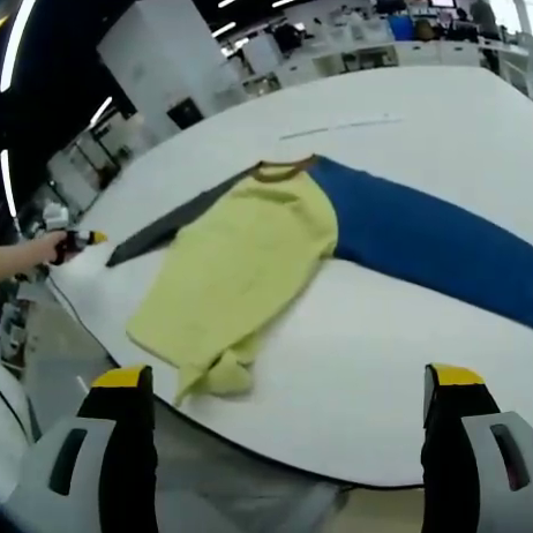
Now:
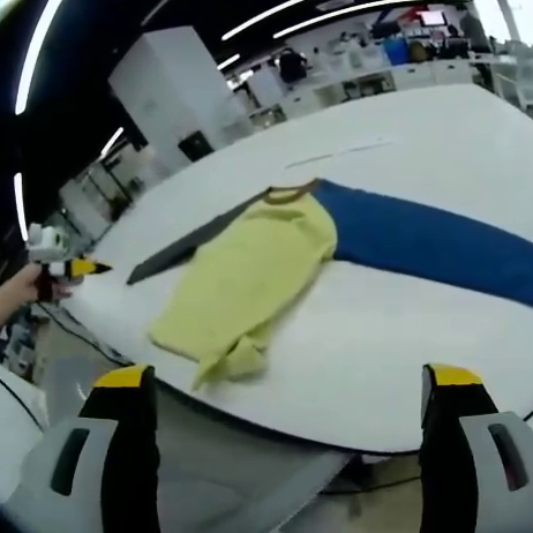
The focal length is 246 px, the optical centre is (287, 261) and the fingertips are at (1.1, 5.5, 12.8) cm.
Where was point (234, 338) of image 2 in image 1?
[217, 351]
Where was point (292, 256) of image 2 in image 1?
[285, 248]
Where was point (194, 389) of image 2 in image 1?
[177, 401]
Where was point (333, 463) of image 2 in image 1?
[326, 495]
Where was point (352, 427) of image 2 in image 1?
[348, 456]
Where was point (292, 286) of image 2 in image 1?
[285, 289]
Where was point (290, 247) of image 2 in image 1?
[283, 236]
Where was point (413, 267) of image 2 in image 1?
[420, 274]
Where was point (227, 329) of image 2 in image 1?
[213, 331]
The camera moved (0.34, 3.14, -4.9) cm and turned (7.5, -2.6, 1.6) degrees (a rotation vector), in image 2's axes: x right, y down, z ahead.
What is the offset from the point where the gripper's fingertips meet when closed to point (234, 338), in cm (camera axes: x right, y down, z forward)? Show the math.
Same point in image 1: (217, 351)
Lens distortion: small
Corrected for the turn = (217, 351) rotated by (-7.5, 2.6, -1.6) degrees = (228, 390)
Disparity in y = 390 − 338 = 52 px
Pixels from centre = 390 − 261 = 129 px
Depth = (focal length × move down − pixels from centre × move ahead) ÷ disparity = (246 × 3.14 − 129 × (-4.9)) ÷ 52 = (772.44 − (-632.1)) ÷ 52 = 1404.54 ÷ 52 = 27.0 cm
Right of the camera ≈ -6.2 cm
Down from the camera ≈ 8.8 cm
Offset = (right, down, depth) − fingertips = (-6.2, 8.8, 27.0) − (1.1, 5.5, 12.8) = (-7.3, 3.3, 14.2) cm
Would closing now pinch that exact spot? no
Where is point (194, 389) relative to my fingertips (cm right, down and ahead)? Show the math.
Same point in image 1: (177, 401)
Lens distortion: too large to triangulate
Estimated depth ≈ 23.8 cm
Right of the camera ≈ -10.7 cm
Down from the camera ≈ 14.6 cm
Offset = (right, down, depth) − fingertips = (-10.7, 14.6, 23.8) − (1.1, 5.5, 12.8) = (-11.8, 9.1, 11.0) cm
Would closing now pinch that exact spot? no
